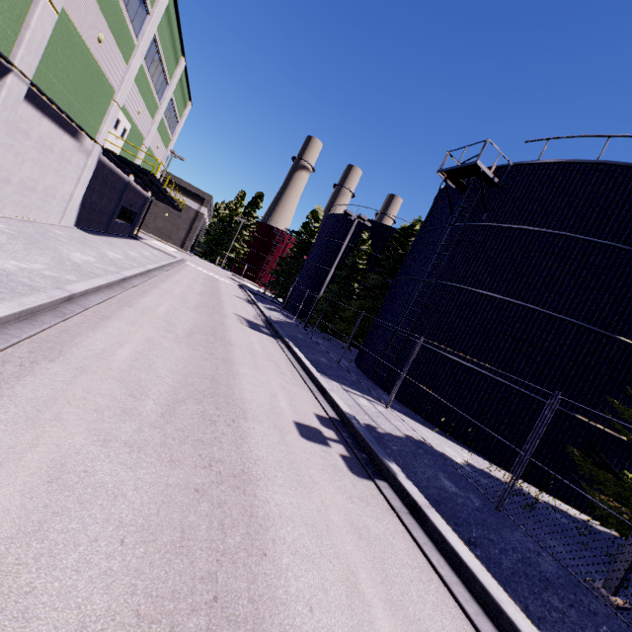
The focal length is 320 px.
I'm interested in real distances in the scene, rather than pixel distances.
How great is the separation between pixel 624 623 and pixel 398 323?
11.9 m

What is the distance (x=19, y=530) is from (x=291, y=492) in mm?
3097

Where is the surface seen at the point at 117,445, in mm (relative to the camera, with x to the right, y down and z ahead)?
(-2490, 1625, 3955)

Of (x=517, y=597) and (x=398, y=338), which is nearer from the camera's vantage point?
(x=517, y=597)

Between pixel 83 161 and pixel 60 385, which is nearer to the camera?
pixel 60 385

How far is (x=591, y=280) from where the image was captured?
1162 cm

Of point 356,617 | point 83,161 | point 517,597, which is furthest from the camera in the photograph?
point 83,161

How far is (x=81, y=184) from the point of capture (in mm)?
17938

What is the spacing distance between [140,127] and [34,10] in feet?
46.4

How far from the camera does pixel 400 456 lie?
848cm

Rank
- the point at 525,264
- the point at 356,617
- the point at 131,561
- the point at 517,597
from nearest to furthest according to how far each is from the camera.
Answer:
the point at 131,561, the point at 356,617, the point at 517,597, the point at 525,264

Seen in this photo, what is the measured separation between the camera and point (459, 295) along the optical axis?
1435 cm

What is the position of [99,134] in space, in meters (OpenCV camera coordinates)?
(-12.10, -10.12, 17.64)

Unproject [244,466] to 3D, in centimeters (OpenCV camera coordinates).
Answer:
(-108, 227, 477)

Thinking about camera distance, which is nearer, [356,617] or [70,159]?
[356,617]

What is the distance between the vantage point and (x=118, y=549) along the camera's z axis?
9.12 ft

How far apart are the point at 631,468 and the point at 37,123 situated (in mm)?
25629

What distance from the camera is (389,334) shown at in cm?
1720

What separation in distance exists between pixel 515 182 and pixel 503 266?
4.08m

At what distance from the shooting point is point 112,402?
15.6 feet

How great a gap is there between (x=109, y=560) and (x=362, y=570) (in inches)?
112

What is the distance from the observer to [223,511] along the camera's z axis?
375cm

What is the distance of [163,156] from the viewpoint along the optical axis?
3219 centimetres
